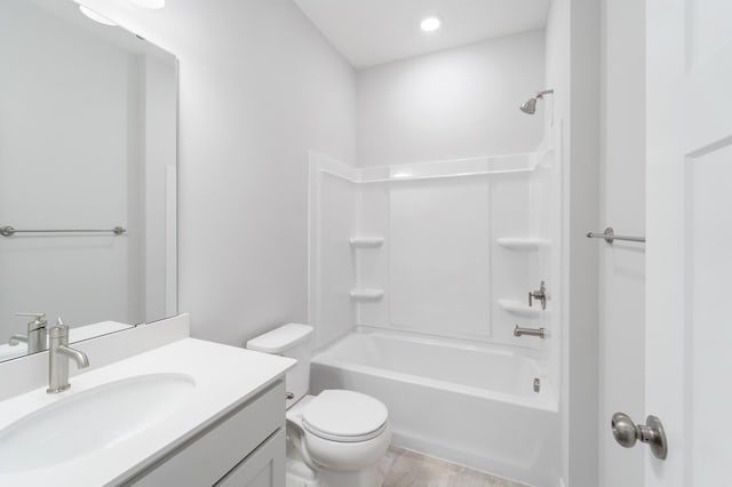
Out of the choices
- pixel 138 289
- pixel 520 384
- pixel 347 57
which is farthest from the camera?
pixel 347 57

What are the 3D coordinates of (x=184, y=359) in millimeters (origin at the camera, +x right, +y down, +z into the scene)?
(-621, 398, 1048)

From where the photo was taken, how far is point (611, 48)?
3.77 feet

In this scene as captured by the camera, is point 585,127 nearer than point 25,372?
No

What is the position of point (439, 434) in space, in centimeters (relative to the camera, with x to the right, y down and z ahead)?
(42, 110, 175)

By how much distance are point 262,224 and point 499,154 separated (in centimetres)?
180

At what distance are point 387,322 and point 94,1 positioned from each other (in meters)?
2.43

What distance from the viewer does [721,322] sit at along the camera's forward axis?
0.36m

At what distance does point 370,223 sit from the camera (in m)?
2.70

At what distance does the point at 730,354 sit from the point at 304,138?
2.06 m

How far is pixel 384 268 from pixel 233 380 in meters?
1.84

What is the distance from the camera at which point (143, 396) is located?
0.90 metres

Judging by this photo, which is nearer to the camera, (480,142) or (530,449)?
(530,449)

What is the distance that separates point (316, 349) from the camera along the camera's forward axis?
7.00ft

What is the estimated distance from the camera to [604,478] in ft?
3.98

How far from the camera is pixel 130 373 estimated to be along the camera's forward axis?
94 cm

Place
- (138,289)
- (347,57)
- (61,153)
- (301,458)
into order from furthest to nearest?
(347,57) → (301,458) → (138,289) → (61,153)

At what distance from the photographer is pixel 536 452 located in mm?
1555

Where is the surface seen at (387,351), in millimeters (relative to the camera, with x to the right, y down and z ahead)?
(175, 892, 2525)

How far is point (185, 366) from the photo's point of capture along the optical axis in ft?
3.27

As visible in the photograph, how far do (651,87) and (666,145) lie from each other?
0.40 feet

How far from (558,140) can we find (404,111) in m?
1.43

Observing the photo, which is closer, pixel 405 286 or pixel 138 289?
pixel 138 289
